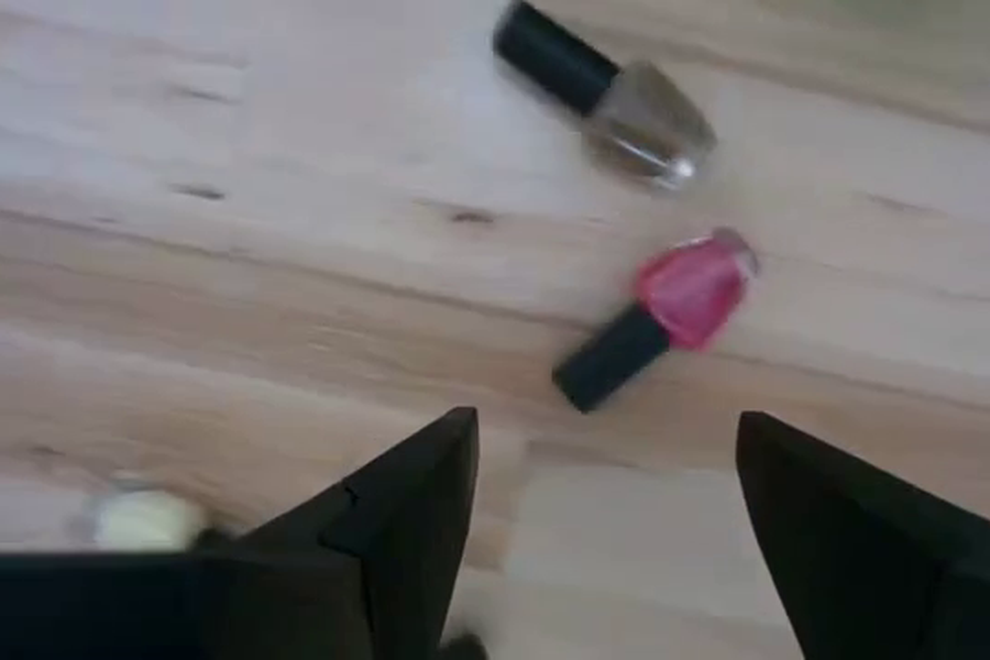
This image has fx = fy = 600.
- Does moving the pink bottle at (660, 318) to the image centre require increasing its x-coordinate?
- No.
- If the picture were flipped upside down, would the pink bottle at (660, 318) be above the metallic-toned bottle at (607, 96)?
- Yes.
